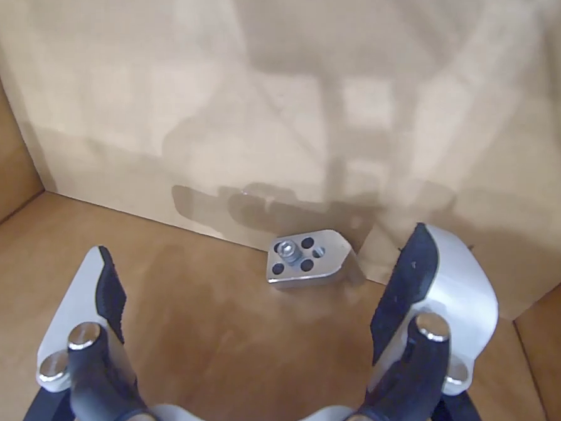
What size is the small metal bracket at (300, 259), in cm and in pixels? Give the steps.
Real size ≈ 4.3 cm
Edge pixels: (267, 261), (356, 256)
Apparent size = √((356 - 267)² + (261 - 256)²) = 89 px
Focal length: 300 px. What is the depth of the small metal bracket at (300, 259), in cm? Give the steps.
Distance from the camera = focal length · real size / apparent size = 300 · 4.3 / 89 = 14.5 cm
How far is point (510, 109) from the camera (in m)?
0.09
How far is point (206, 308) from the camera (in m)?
0.14
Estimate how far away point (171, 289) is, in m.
0.15
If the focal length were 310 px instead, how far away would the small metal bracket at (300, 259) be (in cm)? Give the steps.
Distance from the camera = focal length · real size / apparent size = 310 · 4.3 / 89 = 15.0 cm
